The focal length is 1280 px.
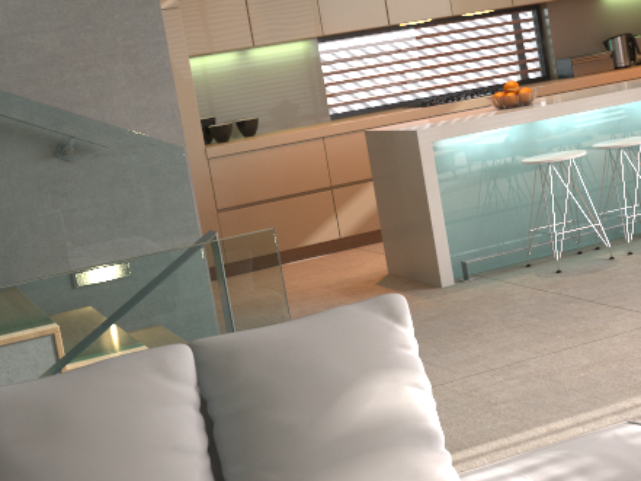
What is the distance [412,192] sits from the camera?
7335 mm

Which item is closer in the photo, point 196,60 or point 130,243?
point 130,243

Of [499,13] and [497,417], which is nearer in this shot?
[497,417]

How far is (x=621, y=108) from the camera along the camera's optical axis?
7.71 meters

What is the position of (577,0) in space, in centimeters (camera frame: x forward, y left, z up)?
(1036, -211, 197)

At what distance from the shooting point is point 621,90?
24.7 ft

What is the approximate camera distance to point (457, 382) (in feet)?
17.1

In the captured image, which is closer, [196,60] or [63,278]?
[63,278]

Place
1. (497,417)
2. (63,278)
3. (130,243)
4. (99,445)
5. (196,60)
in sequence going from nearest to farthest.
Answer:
(99,445)
(63,278)
(497,417)
(130,243)
(196,60)

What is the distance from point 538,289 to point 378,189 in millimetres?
1490

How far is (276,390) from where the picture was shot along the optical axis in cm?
256

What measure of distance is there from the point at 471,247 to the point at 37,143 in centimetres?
307

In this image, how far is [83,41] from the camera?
647 centimetres

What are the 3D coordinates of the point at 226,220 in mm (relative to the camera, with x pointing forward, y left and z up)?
(8890, 639, 143)

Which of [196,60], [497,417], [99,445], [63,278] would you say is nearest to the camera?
[99,445]

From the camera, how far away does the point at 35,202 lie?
514cm

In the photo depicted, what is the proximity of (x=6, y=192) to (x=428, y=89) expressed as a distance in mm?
5536

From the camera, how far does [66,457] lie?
94.8 inches

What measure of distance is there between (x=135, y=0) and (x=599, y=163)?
9.70 feet

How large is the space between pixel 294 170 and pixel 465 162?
6.33 feet

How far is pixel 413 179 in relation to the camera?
7.27 m

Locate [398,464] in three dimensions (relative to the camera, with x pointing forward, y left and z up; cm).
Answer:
(257, -16, -44)

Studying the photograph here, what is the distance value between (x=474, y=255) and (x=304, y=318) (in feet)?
16.0
